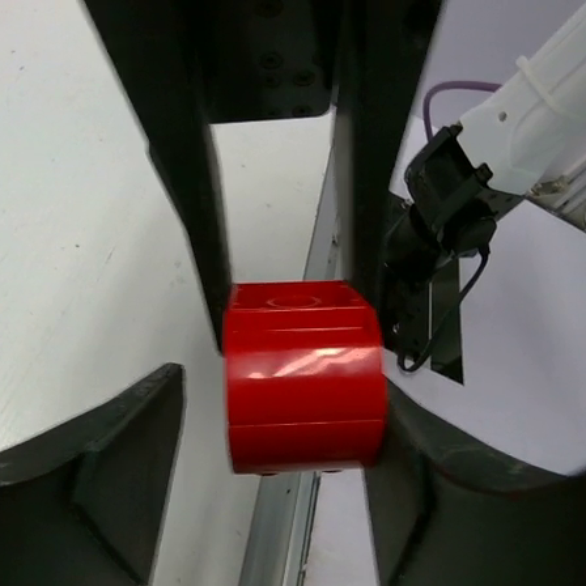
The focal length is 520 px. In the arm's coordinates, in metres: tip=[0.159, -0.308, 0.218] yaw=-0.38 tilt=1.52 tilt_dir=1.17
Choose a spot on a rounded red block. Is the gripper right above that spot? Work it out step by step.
Rounded red block: at (302, 345)
Going straight down, the gripper lands at: (267, 376)
Offset right in the image: about -0.009 m (as if seen from straight overhead; perspective puts the point's pixel right of the landing spot)
Offset up in the image: about -0.015 m (as if seen from straight overhead; perspective puts the point's pixel above the landing spot)
Image right, in the arm's axes = (cos(yaw), sin(yaw)) = (cos(-0.38), sin(-0.38)) = (0.929, -0.371)
Image up, in the arm's axes = (-sin(yaw), cos(yaw)) = (0.371, 0.929)
Move = offset right * image right + offset up * image up = -0.009 * (0.929, -0.371) + (-0.015) * (0.371, 0.929) = (-0.014, -0.011) m
Target = tip + move = (0.159, -0.308) + (-0.014, -0.011) = (0.145, -0.319) m
Distance to move = sqrt((-0.014)^2 + (-0.011)^2) = 0.018 m
Lined up (within 0.02 m)? 0.018 < 0.02, so yes
